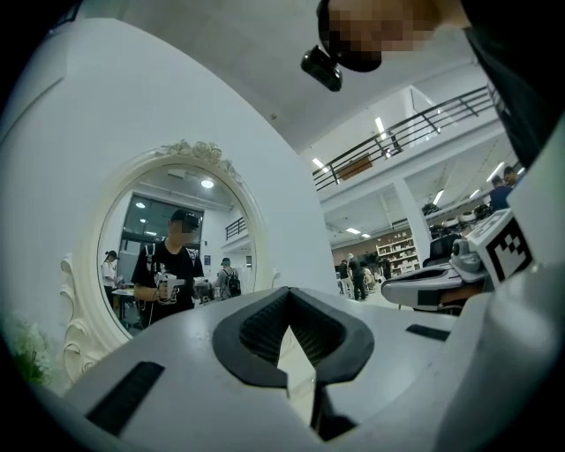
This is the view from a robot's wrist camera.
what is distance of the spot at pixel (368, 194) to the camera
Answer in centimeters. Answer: 239.9
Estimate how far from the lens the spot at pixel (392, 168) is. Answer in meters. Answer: 2.004
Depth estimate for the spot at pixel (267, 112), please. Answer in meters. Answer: 3.491
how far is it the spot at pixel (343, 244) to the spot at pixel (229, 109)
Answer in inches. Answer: 210.4
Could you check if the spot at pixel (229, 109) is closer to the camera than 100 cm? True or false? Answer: True.
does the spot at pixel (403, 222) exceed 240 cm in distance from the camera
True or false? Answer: True.
